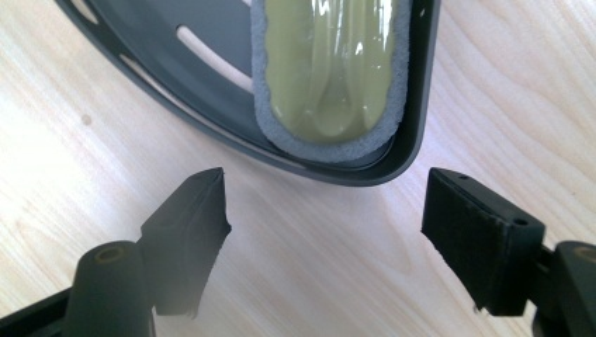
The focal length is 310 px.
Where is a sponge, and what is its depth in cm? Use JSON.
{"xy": [321, 141], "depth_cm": 14.8}
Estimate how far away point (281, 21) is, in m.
0.143
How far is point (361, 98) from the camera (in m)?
0.143
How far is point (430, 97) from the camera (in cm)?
18.2
